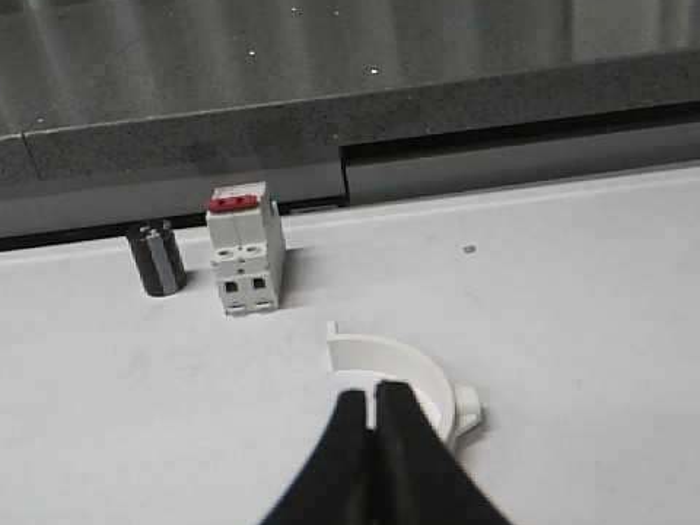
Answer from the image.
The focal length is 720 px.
Input: How far does point (x=559, y=70) lie from the point of view of this shot?
Output: 0.503 m
Input: Report the depth value at point (x=96, y=251).
Output: 0.569 m
Input: Checking: how far is point (x=662, y=218) from my camera right now?
Output: 0.493 m
